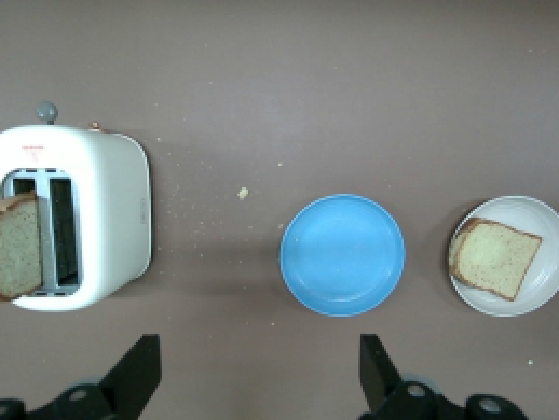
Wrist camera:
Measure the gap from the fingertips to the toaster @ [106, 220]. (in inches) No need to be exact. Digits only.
13
